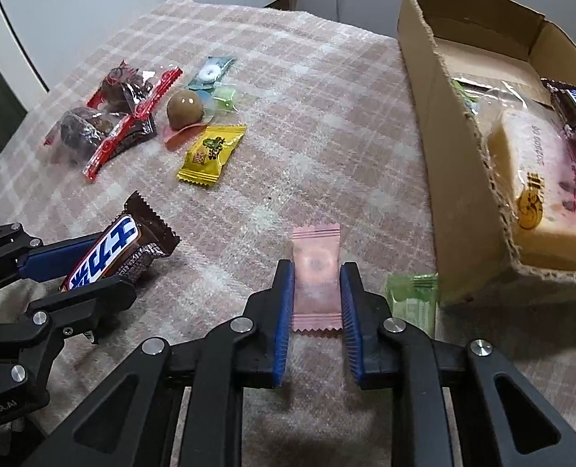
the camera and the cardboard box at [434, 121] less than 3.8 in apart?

No

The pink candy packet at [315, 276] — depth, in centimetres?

Estimated at 12.7 cm.

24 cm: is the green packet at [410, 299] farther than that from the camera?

No

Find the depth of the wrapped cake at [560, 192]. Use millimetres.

About 92 mm from the camera.

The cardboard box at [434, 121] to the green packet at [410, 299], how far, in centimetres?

Estimated: 8.8 cm.

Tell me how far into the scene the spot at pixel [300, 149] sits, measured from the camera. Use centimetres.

Depth: 16.3 cm.

